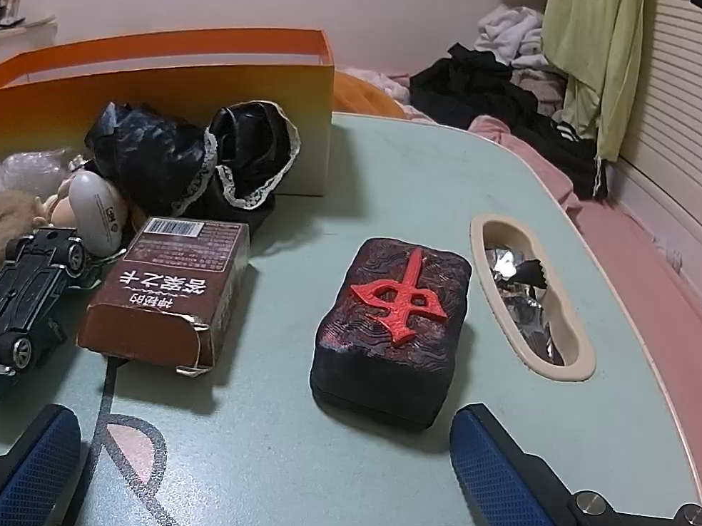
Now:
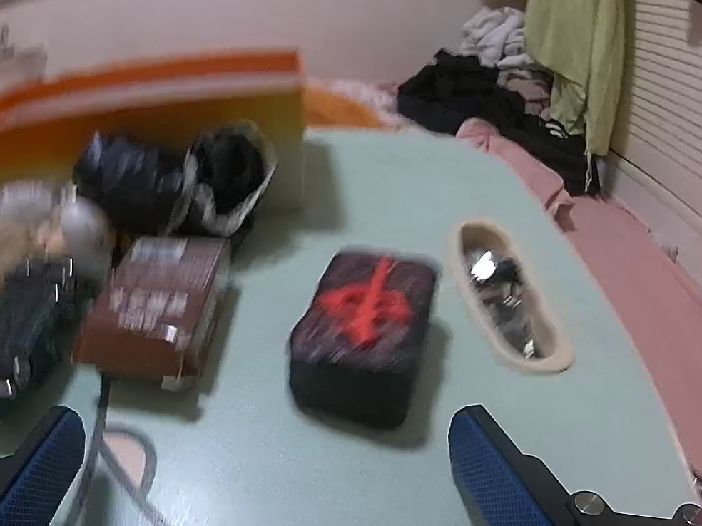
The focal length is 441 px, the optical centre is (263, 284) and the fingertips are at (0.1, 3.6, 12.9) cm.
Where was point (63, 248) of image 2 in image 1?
[70, 220]
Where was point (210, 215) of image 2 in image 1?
[228, 196]
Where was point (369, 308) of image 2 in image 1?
[403, 303]
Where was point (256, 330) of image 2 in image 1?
[275, 319]
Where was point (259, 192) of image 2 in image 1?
[282, 173]
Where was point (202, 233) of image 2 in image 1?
[219, 215]
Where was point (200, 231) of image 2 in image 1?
[216, 212]
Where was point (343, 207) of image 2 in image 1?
[365, 195]
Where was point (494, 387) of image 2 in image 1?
[513, 390]
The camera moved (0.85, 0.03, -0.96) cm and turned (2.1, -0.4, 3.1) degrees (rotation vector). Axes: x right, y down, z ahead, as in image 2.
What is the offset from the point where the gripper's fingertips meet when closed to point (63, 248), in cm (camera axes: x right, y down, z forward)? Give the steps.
Same point in image 1: (70, 220)
Lens distortion: too large to triangulate
Depth ~ 17.7 cm
Right of the camera ~ -8.7 cm
Down from the camera ~ -1.6 cm
Offset = (right, down, depth) - fingertips = (-8.7, -1.6, 17.7) - (0.1, 3.6, 12.9) = (-8.8, -5.2, 4.8) cm
Is that point where the fingertips would close? no
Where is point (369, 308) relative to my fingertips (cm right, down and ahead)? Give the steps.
Same point in image 1: (403, 303)
Lens distortion: small
With the camera's turn undone = (403, 303) rotated by (-2.1, 0.4, -3.1) degrees = (408, 312)
Shift in x = 408 - 369 = 39 px
Pixels from centre = 408 - 263 = 145 px
Depth = (focal length * move right - pixels from centre * move ahead) / shift = (441 * 0.85 - 145 * (-0.96)) / 39 = (374.85 - (-139.2)) / 39 = 514.05 / 39 = 13.2 cm
Right of the camera = (x - centre x) * depth / focal length = (369 - 263) * 13.2 / 441 = 3.2 cm
Down from the camera = (y - centre y) * depth / focal length = (308 - 284) * 13.2 / 441 = 0.7 cm
Offset = (right, down, depth) - fingertips = (3.2, 0.7, 13.2) - (0.1, 3.6, 12.9) = (3.1, -2.9, 0.3) cm
Is that point where the fingertips would close? no
